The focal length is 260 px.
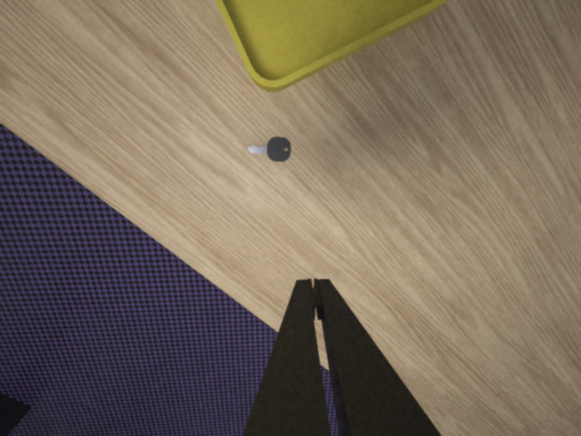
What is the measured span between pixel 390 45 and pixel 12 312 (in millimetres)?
1648

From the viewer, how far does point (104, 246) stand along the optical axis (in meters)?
1.029

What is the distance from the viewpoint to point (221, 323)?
3.912 ft

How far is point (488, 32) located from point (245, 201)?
0.938 ft

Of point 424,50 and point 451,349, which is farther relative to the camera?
point 451,349

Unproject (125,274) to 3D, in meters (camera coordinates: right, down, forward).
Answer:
(-0.688, 0.237, 1.077)

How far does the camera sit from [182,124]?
25.4cm

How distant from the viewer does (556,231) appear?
0.321 meters

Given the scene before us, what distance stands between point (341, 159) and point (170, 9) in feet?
0.669

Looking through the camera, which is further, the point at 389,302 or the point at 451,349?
the point at 451,349

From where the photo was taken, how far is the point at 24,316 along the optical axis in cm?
111.6

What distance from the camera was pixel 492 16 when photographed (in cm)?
23.9

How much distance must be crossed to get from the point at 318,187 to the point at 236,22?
0.553ft

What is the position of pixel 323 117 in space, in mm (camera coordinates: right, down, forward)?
(33, -101, 260)

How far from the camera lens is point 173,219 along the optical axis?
11.27 inches

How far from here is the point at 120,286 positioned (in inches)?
43.09
